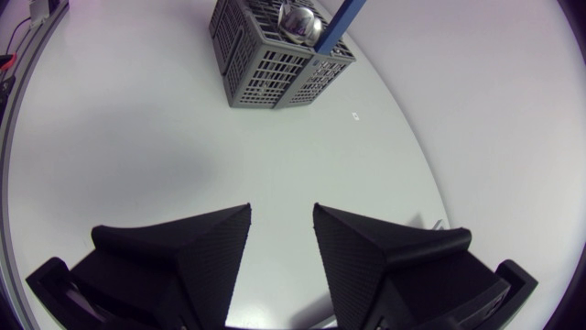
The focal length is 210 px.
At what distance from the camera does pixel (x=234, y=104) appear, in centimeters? 26.5
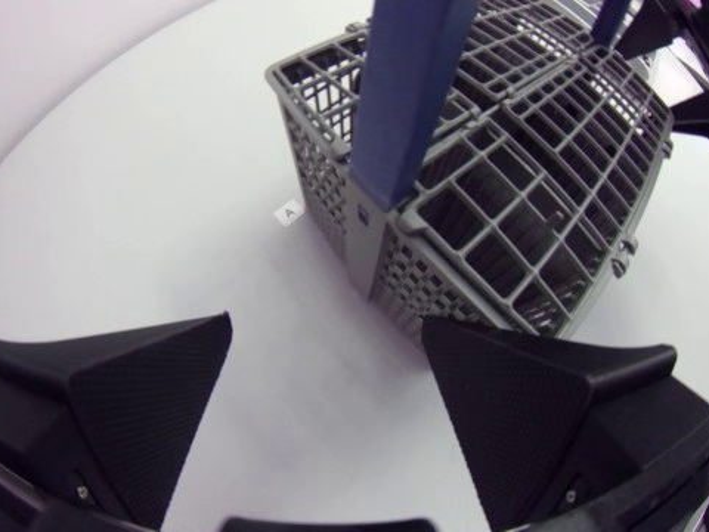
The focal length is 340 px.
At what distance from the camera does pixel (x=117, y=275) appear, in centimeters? 20.8
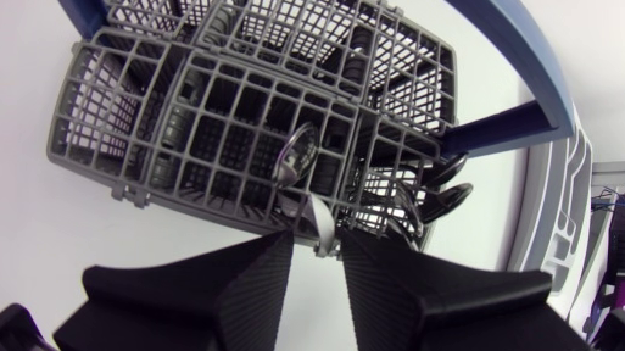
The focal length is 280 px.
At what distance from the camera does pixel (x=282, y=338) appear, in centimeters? 24.1
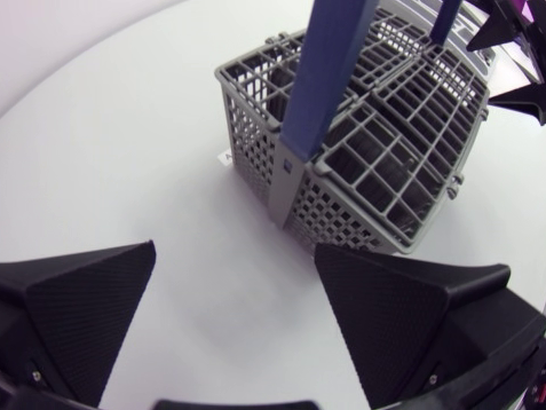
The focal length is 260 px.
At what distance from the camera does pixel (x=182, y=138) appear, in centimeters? 25.9
